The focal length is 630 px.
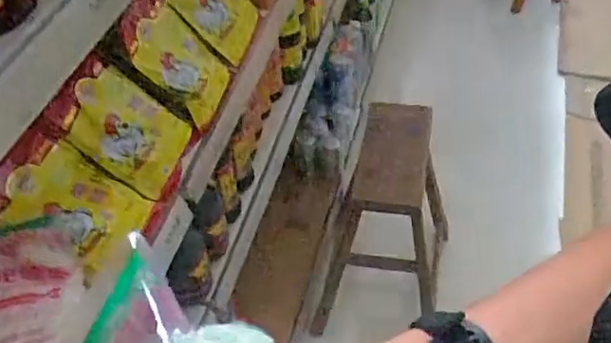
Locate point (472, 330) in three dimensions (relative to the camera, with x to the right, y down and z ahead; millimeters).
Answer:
(98, 94, 373)

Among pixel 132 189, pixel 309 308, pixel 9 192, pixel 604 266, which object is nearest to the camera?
pixel 604 266

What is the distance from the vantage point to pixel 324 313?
5.477ft

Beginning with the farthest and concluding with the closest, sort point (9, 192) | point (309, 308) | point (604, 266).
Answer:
point (309, 308) > point (9, 192) > point (604, 266)

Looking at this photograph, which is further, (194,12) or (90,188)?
(194,12)

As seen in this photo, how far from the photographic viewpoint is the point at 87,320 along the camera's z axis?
0.707 meters

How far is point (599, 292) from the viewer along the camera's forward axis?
387mm

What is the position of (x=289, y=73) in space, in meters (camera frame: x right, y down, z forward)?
(-0.035, -0.222, 1.425)

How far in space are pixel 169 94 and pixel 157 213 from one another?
0.171 metres

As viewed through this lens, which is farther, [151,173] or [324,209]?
[324,209]

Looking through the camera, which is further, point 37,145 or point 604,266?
point 37,145

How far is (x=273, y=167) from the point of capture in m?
1.637

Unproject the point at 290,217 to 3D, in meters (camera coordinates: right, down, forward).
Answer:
(-0.040, 0.125, 1.719)

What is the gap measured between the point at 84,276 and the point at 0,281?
8.6 centimetres

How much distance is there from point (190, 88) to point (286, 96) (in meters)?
0.602

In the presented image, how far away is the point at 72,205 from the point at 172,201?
13.4 cm

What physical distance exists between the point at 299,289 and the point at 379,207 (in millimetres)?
566

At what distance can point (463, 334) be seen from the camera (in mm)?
372

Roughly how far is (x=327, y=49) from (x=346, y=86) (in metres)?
0.132

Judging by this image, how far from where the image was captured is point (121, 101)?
828 millimetres

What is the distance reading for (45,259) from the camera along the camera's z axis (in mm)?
695

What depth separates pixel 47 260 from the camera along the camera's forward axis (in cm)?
69.6

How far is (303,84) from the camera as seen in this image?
5.011 ft
